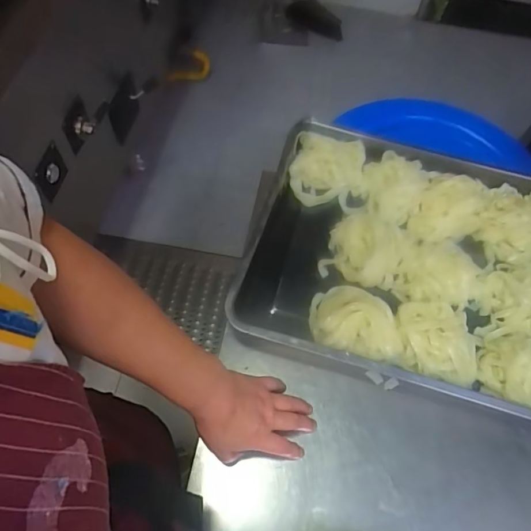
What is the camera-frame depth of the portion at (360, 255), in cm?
64.0
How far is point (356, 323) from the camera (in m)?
0.559
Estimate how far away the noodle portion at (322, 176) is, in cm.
71.1
